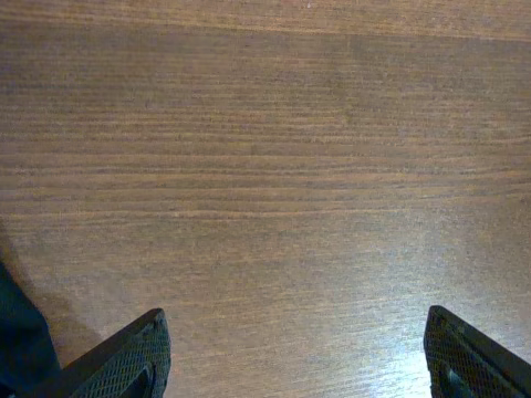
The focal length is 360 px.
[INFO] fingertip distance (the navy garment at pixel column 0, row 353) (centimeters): 16.7
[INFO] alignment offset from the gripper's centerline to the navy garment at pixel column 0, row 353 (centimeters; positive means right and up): -14.3, -6.9
